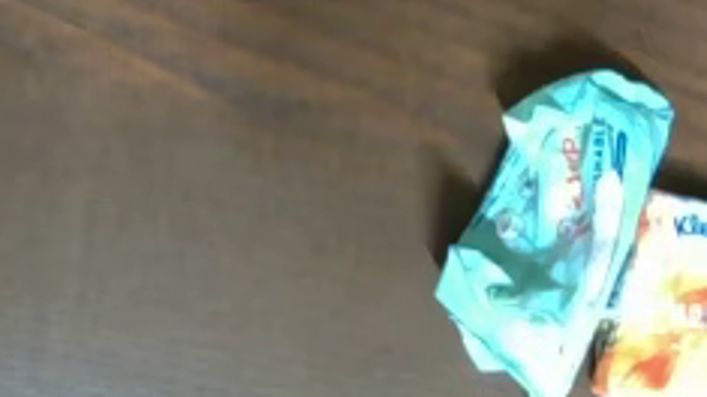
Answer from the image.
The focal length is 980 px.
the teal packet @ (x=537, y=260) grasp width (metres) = 0.049
